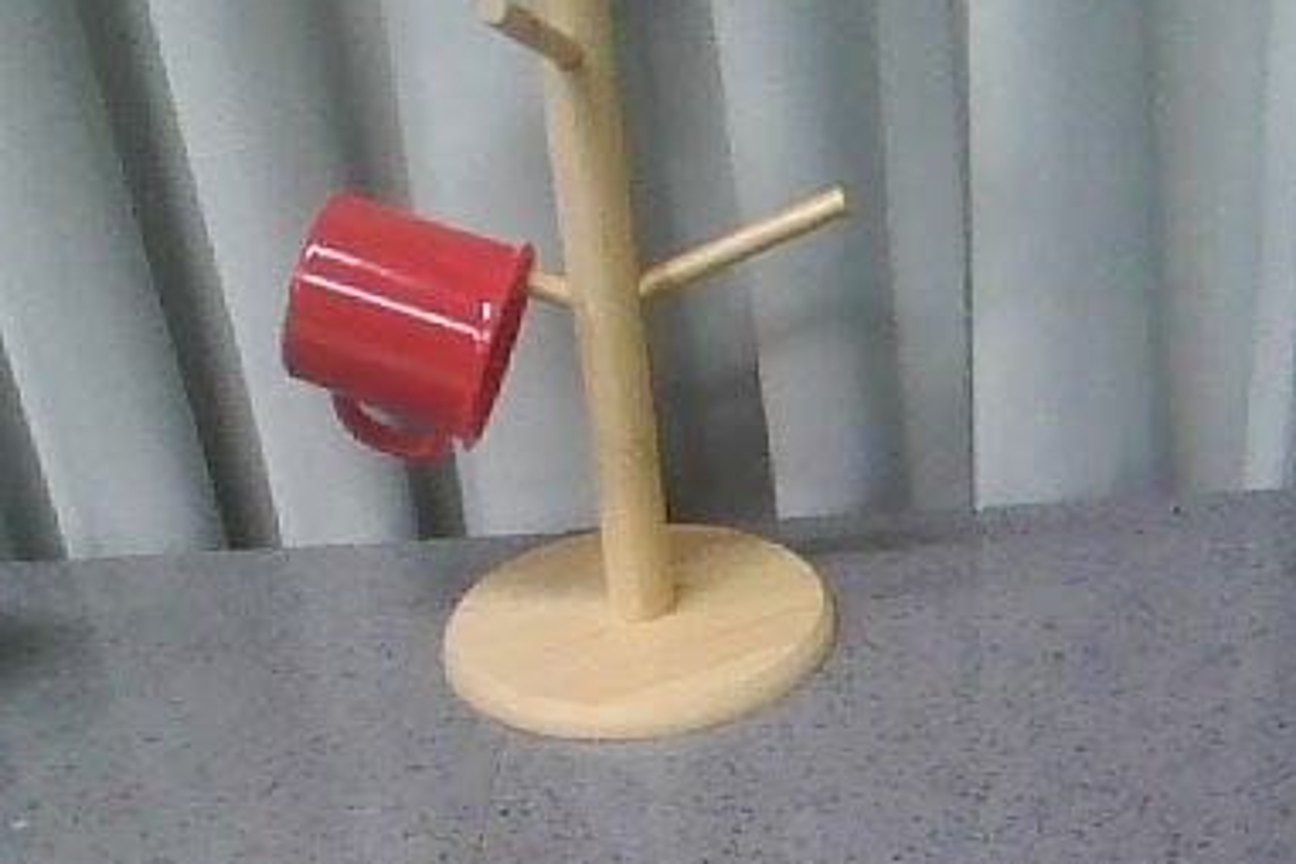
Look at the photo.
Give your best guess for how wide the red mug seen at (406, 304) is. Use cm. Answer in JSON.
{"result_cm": 7.0}

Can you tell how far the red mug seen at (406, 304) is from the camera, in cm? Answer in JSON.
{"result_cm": 54.5}

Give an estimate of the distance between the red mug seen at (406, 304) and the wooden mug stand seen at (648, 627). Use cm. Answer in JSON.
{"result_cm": 15.0}

